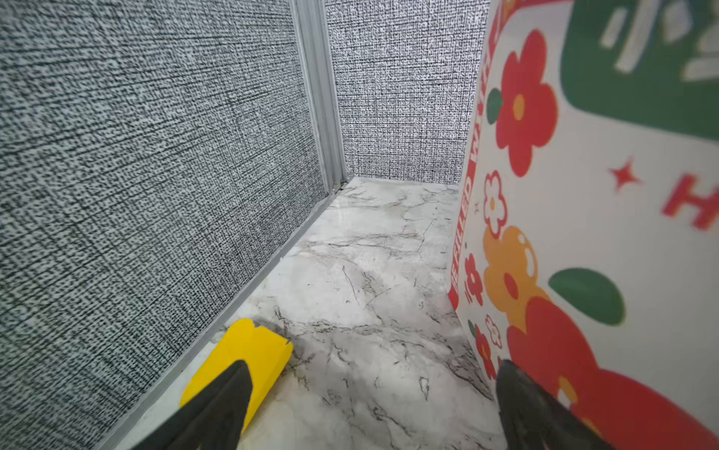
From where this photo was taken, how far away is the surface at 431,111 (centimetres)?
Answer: 44.7 cm from the camera.
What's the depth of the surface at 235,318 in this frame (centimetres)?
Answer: 26.6 cm, roughly.
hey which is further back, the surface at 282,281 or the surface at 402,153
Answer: The surface at 402,153, I'd say.
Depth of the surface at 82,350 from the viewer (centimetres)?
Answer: 21.5 cm, roughly.
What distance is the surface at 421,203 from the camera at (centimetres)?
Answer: That's 41.5 cm.
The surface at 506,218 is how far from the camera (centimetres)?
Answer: 12.7 cm, roughly.
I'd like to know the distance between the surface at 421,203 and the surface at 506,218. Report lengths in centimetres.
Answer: Around 29.0 cm, point to point.
